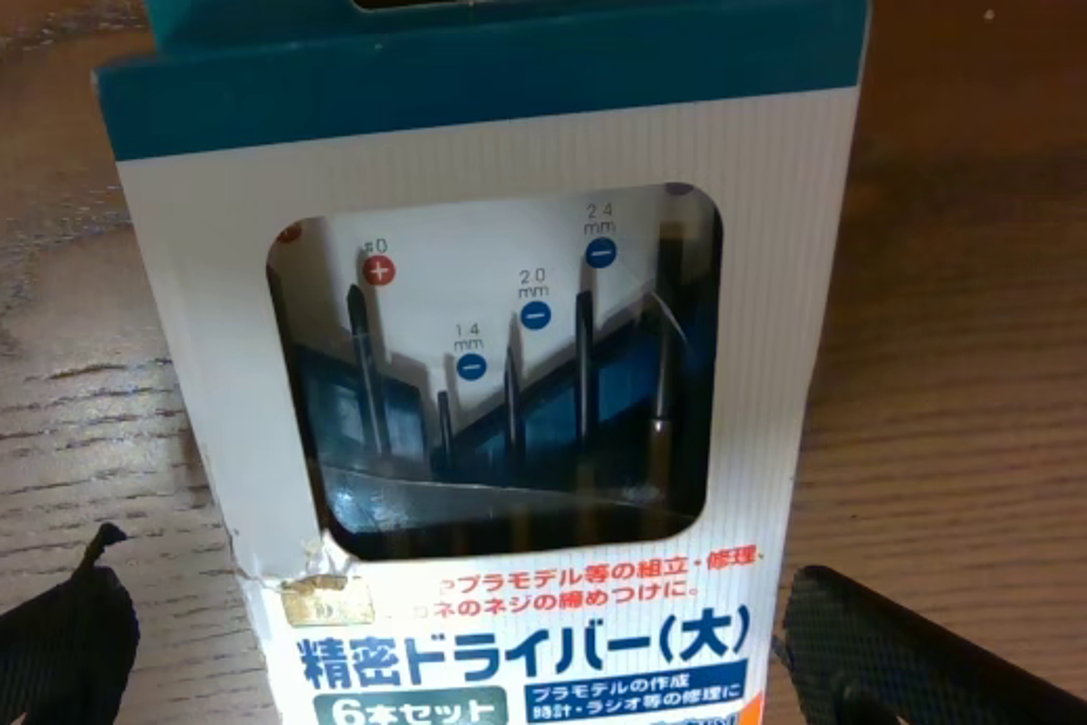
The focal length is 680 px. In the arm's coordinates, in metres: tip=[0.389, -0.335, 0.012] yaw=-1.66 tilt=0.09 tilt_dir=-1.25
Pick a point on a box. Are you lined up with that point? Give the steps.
Box: pixel (413, 233)
Spot straight below the gripper: (451, 623)
Error right in the picture ~ -0.004 m
Error up in the picture ~ 0.052 m
Picture right, in the arm's axes = (cos(yaw), sin(yaw)) = (cos(-1.66), sin(-1.66)) = (-0.089, -0.996)
Picture up, in the arm's axes = (-sin(yaw), cos(yaw)) = (0.996, -0.089)
Move = error right * picture right + error up * picture up = -0.004 * (-0.089, -0.996) + 0.052 * (0.996, -0.089) = (0.052, -0.001) m
Goal = tip + move = (0.389, -0.335) + (0.052, -0.001) = (0.441, -0.336) m
Length of the move = sqrt(0.052**2 + (-0.001)**2) = 0.052 m
Lined up (within 0.02 m)? 0.052 >= 0.02, so no
